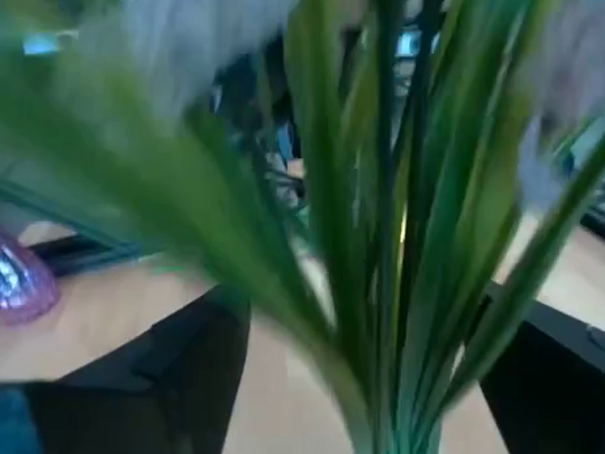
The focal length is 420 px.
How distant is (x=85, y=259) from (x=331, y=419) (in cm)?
39.4

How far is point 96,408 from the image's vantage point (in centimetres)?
4.1

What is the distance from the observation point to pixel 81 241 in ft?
1.905

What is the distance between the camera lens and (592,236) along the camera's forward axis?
43.3 cm

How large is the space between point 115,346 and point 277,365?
179 mm

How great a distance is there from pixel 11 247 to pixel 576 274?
0.582 metres

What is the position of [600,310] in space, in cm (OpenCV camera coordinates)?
(25.0, 7.0, 35.1)

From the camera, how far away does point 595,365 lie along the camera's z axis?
0.063 metres

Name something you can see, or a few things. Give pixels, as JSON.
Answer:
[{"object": "stems", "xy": [393, 253]}]

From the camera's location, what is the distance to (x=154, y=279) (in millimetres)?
520

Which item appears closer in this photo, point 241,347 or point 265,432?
point 241,347

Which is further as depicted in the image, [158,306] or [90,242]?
[90,242]

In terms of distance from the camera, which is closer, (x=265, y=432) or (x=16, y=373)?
(x=265, y=432)

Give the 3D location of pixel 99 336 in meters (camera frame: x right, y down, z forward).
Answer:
(-0.213, 0.116, 0.449)

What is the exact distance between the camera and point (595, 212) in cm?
44.4

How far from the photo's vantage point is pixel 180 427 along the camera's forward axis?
0.210ft

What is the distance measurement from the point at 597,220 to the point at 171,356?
1.623 feet

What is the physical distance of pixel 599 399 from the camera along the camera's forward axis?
61 millimetres
